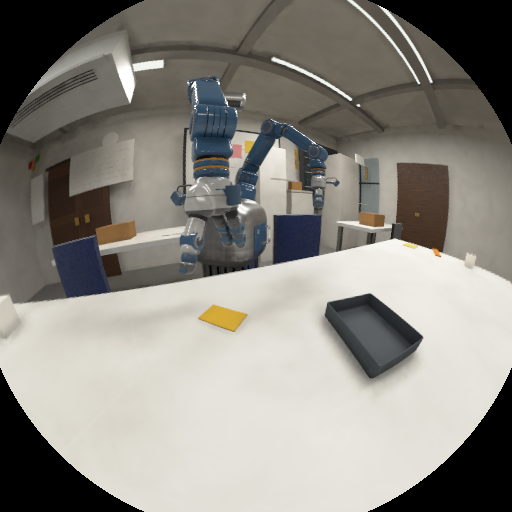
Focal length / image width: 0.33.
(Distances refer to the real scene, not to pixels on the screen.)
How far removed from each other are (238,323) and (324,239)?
3.957 metres

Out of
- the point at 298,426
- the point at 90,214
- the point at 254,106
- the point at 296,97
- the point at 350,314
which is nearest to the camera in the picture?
the point at 298,426

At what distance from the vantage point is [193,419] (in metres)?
0.124

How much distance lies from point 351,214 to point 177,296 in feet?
13.315

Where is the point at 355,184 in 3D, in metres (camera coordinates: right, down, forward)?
(2.370, -1.703, 3.275)

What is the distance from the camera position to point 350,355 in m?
0.214

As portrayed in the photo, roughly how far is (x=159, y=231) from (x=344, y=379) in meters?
1.965

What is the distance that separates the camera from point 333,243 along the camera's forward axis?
3598 mm

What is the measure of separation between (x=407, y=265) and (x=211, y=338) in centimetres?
83.8

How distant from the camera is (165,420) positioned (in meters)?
0.113

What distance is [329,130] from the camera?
3.142 m

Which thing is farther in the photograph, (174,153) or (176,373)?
(174,153)

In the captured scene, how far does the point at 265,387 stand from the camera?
0.179 m

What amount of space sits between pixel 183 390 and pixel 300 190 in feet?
11.131

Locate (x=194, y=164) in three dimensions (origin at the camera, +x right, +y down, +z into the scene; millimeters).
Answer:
(-95, -141, 221)

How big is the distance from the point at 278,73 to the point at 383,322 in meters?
2.693

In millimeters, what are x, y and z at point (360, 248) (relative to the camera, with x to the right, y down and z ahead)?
(591, -42, 826)

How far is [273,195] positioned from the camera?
2.605 meters

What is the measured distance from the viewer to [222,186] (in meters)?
0.231

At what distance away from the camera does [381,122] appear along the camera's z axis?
6.662 feet

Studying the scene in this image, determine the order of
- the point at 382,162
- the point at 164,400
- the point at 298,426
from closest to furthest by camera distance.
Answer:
the point at 298,426, the point at 164,400, the point at 382,162

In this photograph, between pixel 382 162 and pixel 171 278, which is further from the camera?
pixel 382 162

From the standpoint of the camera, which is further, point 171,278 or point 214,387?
point 171,278
